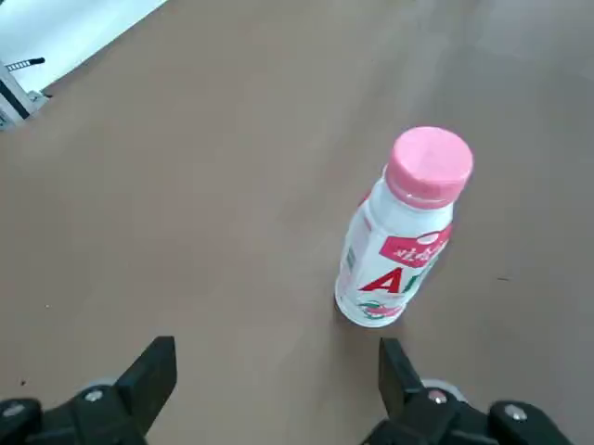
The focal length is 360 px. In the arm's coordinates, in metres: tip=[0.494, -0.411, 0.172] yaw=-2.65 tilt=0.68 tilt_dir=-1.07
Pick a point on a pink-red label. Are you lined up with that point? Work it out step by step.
Pink-red label: pixel (413, 252)
Where the gripper would land if lowered straight down: (294, 394)
Gap right in the image ≈ 0.075 m
Gap up in the image ≈ 0.060 m
Image right, in the arm's axes = (cos(yaw), sin(yaw)) = (cos(-2.65), sin(-2.65)) = (-0.882, -0.472)
Image up, in the arm's axes = (-sin(yaw), cos(yaw)) = (0.472, -0.882)
Move = gap right × image right + gap up × image up = 0.075 × (-0.882, -0.472) + 0.060 × (0.472, -0.882) = (-0.038, -0.088) m
Target = tip + move = (0.494, -0.411) + (-0.038, -0.088) = (0.456, -0.499) m
Distance to move = √((-0.038)² + (-0.088)²) = 0.096 m
Lined up (within 0.02 m)? 0.096 ≥ 0.02, so no
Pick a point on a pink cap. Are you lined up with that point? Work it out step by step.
Pink cap: pixel (430, 164)
Where the gripper would land if lowered straight down: (294, 394)
Gap right in the image ≈ 0.072 m
Gap up in the image ≈ 0.078 m
Image right, in the arm's axes = (cos(yaw), sin(yaw)) = (cos(-2.65), sin(-2.65)) = (-0.882, -0.472)
Image up, in the arm's axes = (-sin(yaw), cos(yaw)) = (0.472, -0.882)
Move = gap right × image right + gap up × image up = 0.072 × (-0.882, -0.472) + 0.078 × (0.472, -0.882) = (-0.027, -0.103) m
Target = tip + move = (0.494, -0.411) + (-0.027, -0.103) = (0.467, -0.514) m
Distance to move = √((-0.027)² + (-0.103)²) = 0.106 m
Lined up (within 0.02 m)? 0.106 ≥ 0.02, so no
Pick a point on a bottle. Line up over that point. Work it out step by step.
Bottle: pixel (401, 222)
Where the gripper would land if lowered straight down: (294, 394)
Gap right in the image ≈ 0.065 m
Gap up in the image ≈ 0.068 m
Image right, in the arm's axes = (cos(yaw), sin(yaw)) = (cos(-2.65), sin(-2.65)) = (-0.882, -0.472)
Image up, in the arm's axes = (-sin(yaw), cos(yaw)) = (0.472, -0.882)
Move = gap right × image right + gap up × image up = 0.065 × (-0.882, -0.472) + 0.068 × (0.472, -0.882) = (-0.025, -0.091) m
Target = tip + move = (0.494, -0.411) + (-0.025, -0.091) = (0.469, -0.502) m
Distance to move = √((-0.025)² + (-0.091)²) = 0.094 m
Already lined up (within 0.02 m)? 0.094 ≥ 0.02, so no
